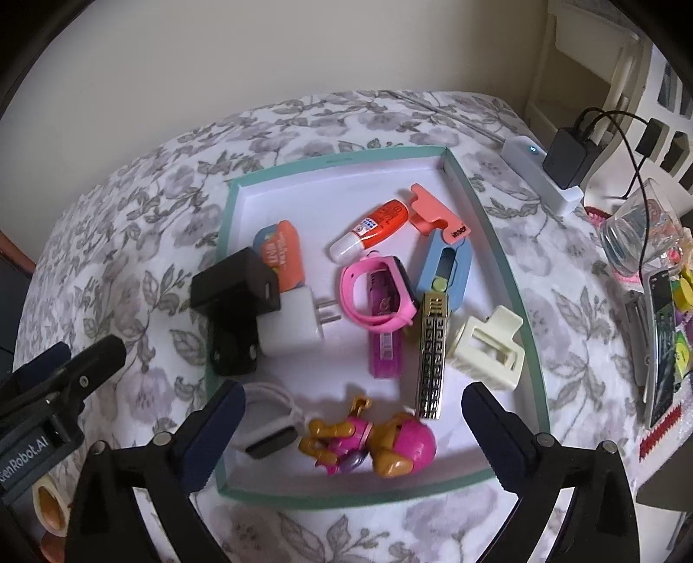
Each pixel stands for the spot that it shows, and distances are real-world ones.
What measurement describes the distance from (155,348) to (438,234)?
11.19 inches

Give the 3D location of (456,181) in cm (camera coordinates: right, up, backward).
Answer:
(10.5, 12.4, -23.3)

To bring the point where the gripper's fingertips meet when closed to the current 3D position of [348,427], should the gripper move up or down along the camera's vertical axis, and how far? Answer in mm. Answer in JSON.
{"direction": "down", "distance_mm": 36}

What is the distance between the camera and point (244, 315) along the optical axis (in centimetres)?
17.1

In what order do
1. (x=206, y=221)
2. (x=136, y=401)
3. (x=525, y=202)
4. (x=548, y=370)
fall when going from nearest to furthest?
(x=548, y=370), (x=136, y=401), (x=525, y=202), (x=206, y=221)

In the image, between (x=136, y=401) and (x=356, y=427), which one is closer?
(x=356, y=427)

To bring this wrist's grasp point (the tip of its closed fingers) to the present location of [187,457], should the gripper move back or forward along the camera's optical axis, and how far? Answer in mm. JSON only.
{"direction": "back", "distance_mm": 71}

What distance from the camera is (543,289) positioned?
7.72 inches

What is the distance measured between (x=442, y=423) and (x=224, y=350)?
162mm

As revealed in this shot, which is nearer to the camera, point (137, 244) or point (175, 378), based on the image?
point (175, 378)

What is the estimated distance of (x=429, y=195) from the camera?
216mm

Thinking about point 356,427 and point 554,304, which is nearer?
point 356,427

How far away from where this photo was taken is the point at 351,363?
0.189m

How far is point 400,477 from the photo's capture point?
0.508 feet

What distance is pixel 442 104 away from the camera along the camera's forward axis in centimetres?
32.5

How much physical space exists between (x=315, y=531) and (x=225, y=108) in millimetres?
624

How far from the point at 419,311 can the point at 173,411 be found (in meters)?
0.225

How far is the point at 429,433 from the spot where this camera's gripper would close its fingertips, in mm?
58

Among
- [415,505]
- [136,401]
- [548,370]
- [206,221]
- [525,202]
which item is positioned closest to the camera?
[415,505]

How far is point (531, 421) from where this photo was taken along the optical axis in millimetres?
149

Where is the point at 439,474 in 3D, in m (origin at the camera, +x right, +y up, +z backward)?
(0.061, -0.118, -0.151)

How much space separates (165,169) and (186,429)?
477 mm

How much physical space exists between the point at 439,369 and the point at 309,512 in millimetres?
141

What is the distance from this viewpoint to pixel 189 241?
0.257 metres

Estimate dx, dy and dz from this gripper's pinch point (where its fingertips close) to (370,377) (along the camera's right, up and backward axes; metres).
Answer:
(0.013, -0.015, -0.054)

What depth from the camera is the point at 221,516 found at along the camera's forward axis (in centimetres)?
14.7

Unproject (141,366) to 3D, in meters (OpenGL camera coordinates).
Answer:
(-0.215, -0.063, -0.206)
